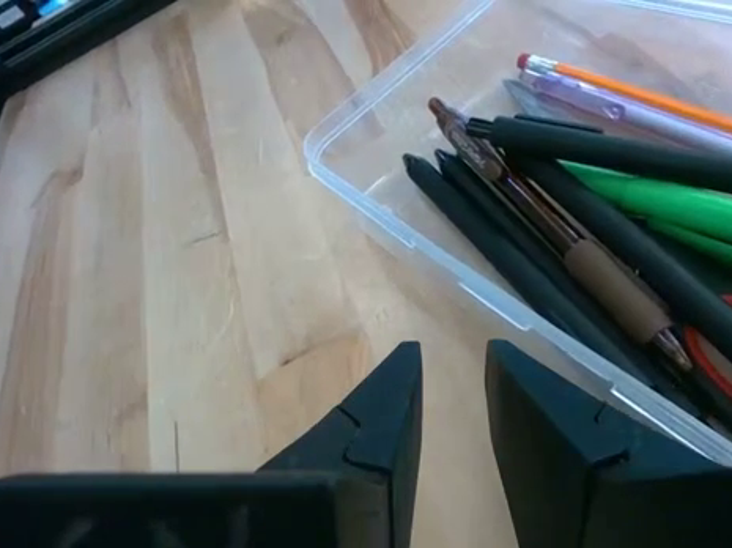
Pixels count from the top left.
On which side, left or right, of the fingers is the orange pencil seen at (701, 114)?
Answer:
right
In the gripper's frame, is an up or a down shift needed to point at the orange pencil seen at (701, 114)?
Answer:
up
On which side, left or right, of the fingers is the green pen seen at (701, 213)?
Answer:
right
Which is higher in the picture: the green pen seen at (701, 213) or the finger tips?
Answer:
the green pen seen at (701, 213)
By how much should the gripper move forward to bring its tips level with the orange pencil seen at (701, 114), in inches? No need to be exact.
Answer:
3 in
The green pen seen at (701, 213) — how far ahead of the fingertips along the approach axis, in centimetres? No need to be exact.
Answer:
4 cm
